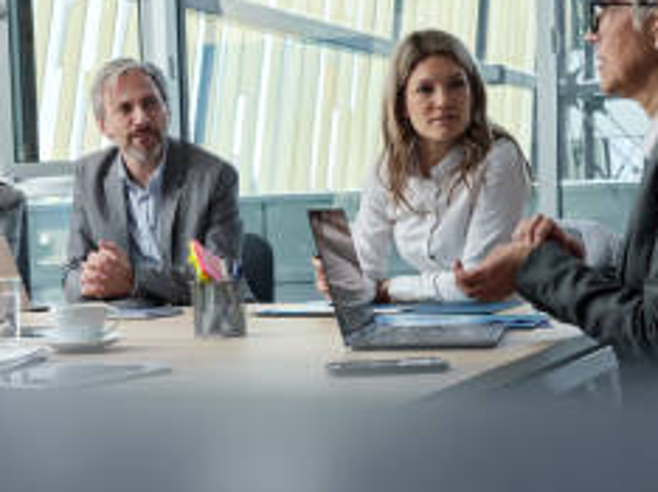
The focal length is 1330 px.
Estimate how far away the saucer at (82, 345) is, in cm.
206.7
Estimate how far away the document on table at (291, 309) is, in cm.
275.6
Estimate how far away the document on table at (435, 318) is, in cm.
227.7
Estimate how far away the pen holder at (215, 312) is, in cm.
227.5
